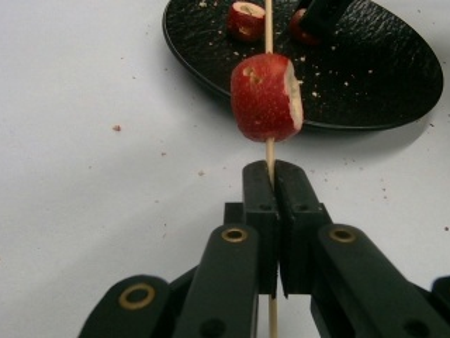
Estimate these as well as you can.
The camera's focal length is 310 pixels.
Query: Of the red cored fruit at <265, 83> and the round black plate, which one is farther from the camera? Tell me briefly.
Result: The round black plate, by depth.
Query: More than 0.3 in wide: is that true of the red cored fruit at <265, 83>? Yes or no?
Result: Yes
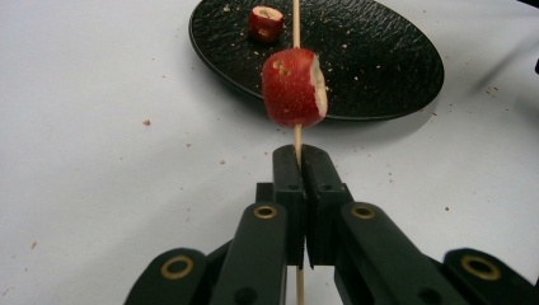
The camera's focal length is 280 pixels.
Query: Of the round black plate and the red cored fruit at <293, 76>, which one is farther from the camera? Tell me briefly.
Result: The round black plate, by depth.
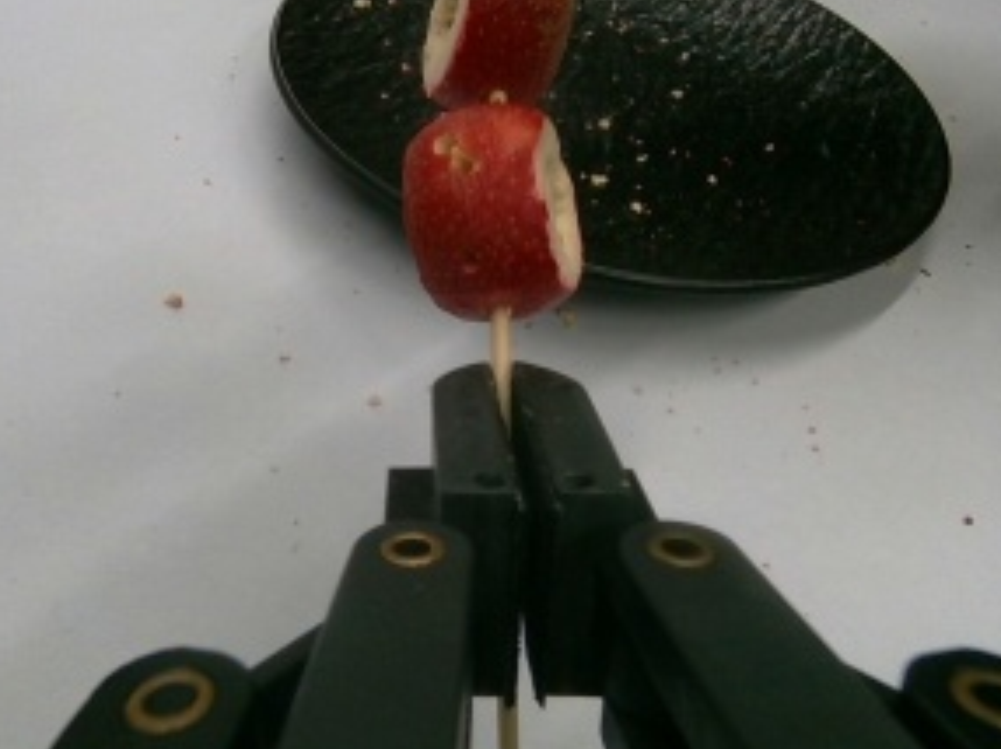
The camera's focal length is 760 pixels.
Query: Of the red cored fruit at <488, 183> and the round black plate, which one is farther from the camera? Tell me briefly.
Result: The round black plate, by depth.
